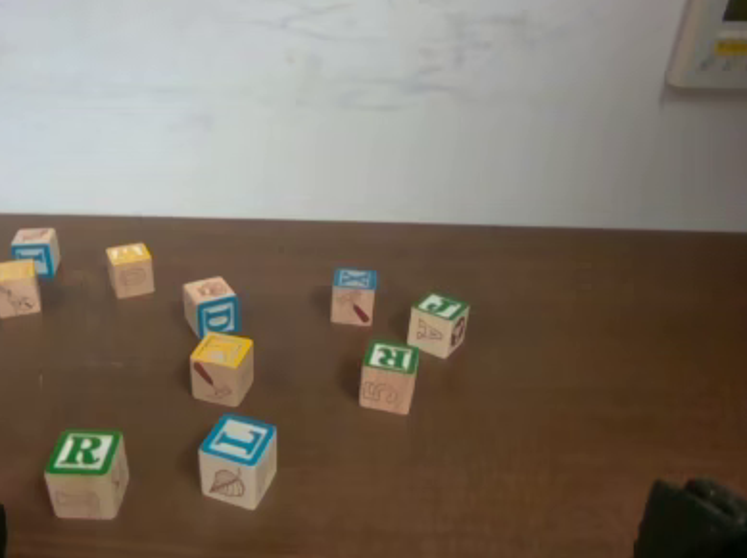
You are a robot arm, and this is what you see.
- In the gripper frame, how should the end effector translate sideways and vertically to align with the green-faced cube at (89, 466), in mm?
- 96 mm to the left, 127 mm down
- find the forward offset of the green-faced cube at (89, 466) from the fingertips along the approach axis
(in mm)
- 161 mm
